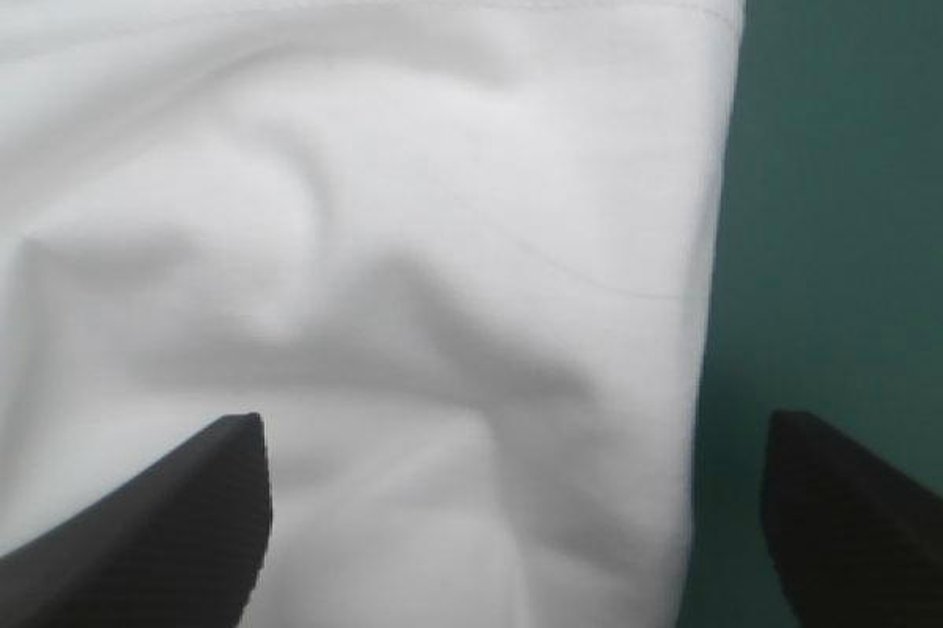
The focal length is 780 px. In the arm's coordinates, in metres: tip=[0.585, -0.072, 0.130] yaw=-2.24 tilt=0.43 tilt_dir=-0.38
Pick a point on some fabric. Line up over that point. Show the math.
Fabric: at (362, 183)
Going straight down, the gripper lands at: (534, 425)
Error right in the picture ≈ -0.038 m
Error up in the picture ≈ 0.050 m
Picture right, in the arm's axes = (cos(yaw), sin(yaw)) = (cos(-2.24), sin(-2.24)) = (-0.620, -0.784)
Picture up, in the arm's axes = (-sin(yaw), cos(yaw)) = (0.784, -0.620)
Move = error right × picture right + error up × picture up = -0.038 × (-0.620, -0.784) + 0.050 × (0.784, -0.620) = (0.063, -0.001) m
Target = tip + move = (0.585, -0.072) + (0.063, -0.001) = (0.648, -0.073) m
Length of the move = √(0.063² + (-0.001)²) = 0.063 m
Lined up to begin with (within 0.02 m)? 0.063 ≥ 0.02, so no
